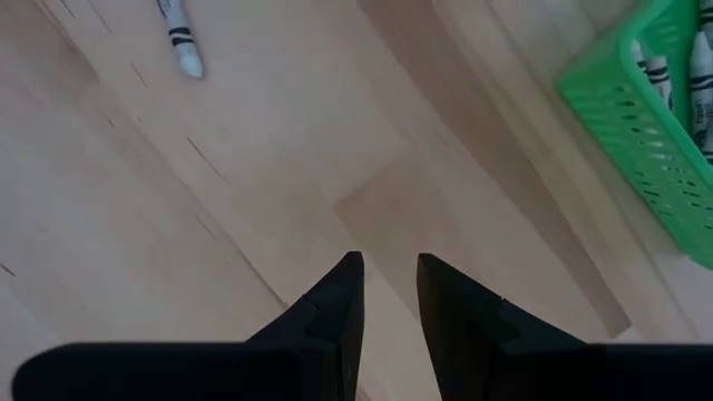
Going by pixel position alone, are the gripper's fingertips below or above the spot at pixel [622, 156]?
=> Below
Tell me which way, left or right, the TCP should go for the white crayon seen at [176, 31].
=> Left
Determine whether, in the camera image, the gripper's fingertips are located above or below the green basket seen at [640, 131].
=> Below
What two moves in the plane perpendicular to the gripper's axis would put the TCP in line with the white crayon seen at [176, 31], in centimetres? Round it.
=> 9 cm left, 7 cm up
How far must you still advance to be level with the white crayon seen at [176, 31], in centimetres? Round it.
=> 7 cm
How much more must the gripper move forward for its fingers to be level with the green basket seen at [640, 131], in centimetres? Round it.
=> 5 cm
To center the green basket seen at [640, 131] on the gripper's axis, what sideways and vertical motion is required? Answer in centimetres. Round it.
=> 10 cm right, 3 cm up
